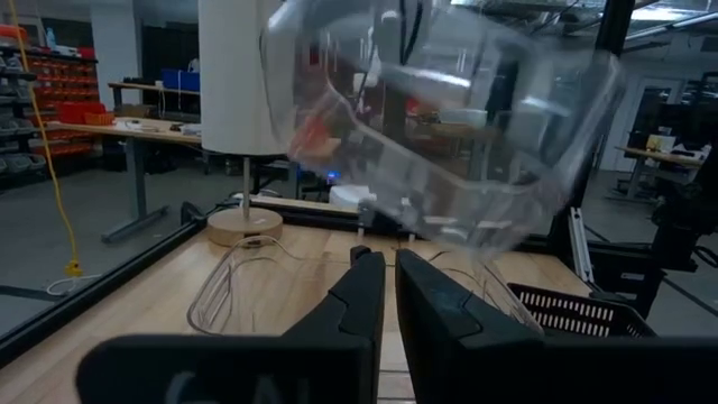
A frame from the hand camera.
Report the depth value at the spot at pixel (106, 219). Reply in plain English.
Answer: In this image, the depth of the spot at pixel (106, 219) is roughly 2.83 meters.
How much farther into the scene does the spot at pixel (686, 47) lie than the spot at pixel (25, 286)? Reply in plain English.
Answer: The difference in camera distance, the spot at pixel (686, 47) minus the spot at pixel (25, 286), is 2.73 meters.
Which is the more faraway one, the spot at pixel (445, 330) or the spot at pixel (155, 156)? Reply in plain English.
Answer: Between the spot at pixel (155, 156) and the spot at pixel (445, 330), the one that lies farther from the camera is the spot at pixel (155, 156).
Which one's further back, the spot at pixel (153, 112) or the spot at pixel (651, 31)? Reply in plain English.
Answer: When the spot at pixel (153, 112) and the spot at pixel (651, 31) are compared by camera distance, the farther is the spot at pixel (651, 31).
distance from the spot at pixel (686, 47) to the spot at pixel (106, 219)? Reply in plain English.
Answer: The straight-line distance between the spot at pixel (686, 47) and the spot at pixel (106, 219) is 6.79 meters.
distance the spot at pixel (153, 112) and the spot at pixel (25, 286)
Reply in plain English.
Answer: The straight-line distance between the spot at pixel (153, 112) and the spot at pixel (25, 286) is 2.11 meters.
